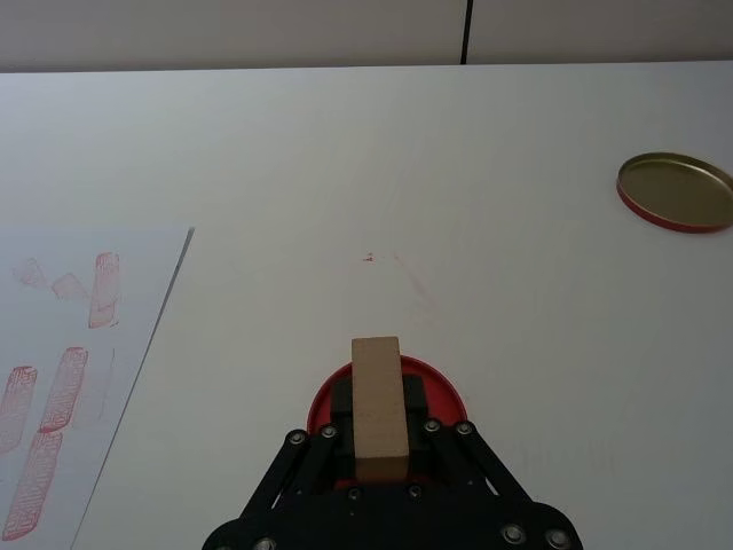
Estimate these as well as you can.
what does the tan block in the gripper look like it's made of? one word wood
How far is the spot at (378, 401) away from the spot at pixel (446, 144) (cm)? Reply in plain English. The spot at (378, 401) and the spot at pixel (446, 144) sit about 20.0 cm from each other.
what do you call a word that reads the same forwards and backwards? a word like that is called a palindrome.
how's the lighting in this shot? a bit dim and greyish
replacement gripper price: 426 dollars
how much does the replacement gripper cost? 426 dollars
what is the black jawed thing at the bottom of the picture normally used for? it's a gripper, used for grabbing and holding objects.
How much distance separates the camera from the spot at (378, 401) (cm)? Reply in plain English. The spot at (378, 401) sits 15.7 cm from the camera.
